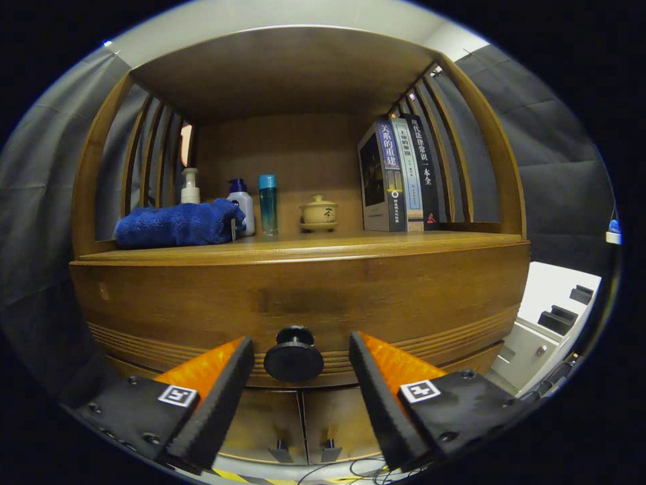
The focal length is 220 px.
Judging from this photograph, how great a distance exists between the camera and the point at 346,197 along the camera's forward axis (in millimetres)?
533

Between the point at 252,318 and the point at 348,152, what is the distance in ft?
1.685

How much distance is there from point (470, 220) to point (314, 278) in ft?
0.913

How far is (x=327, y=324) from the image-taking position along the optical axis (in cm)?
16.4

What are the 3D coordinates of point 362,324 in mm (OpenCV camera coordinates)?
(34, 78, 167)

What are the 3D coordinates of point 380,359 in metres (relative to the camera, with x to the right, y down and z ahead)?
(0.036, 0.078, 0.107)

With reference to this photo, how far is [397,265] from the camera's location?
166 mm

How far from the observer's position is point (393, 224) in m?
0.359

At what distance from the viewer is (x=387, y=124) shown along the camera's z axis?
1.126 feet

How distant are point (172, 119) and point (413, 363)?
2.067 ft

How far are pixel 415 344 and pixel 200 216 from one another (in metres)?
0.293

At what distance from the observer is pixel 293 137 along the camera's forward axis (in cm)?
50.6

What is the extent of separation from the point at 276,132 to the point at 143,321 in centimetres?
56.1

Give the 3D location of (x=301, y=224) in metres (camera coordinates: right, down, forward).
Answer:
(-0.049, -0.046, 0.483)

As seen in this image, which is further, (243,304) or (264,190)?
(264,190)

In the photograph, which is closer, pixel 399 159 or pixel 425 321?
pixel 425 321

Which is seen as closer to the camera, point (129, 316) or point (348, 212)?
point (129, 316)

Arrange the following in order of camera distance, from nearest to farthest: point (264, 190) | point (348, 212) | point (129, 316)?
point (129, 316) < point (264, 190) < point (348, 212)

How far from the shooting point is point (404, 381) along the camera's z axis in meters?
0.077

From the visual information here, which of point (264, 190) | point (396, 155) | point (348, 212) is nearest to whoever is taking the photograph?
point (396, 155)

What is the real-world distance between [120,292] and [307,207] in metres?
0.402

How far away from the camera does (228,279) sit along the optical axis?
0.154 m

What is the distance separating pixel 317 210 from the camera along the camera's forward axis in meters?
0.468
